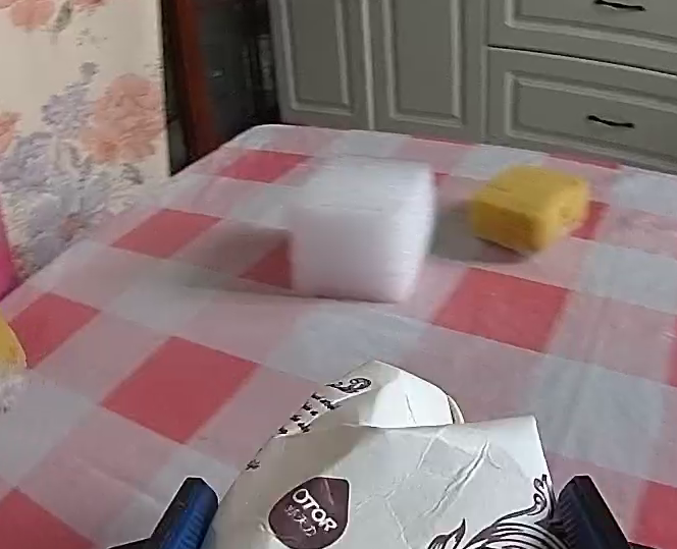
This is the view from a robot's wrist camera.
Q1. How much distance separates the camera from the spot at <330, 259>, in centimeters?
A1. about 31.1 cm

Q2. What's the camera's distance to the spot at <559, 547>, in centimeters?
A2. about 9.9 cm

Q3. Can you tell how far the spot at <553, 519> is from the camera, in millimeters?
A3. about 102 mm

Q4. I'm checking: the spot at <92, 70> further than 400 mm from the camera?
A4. yes

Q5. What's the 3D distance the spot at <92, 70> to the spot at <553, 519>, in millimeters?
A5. about 747 mm

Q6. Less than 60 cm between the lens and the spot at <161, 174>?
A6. no

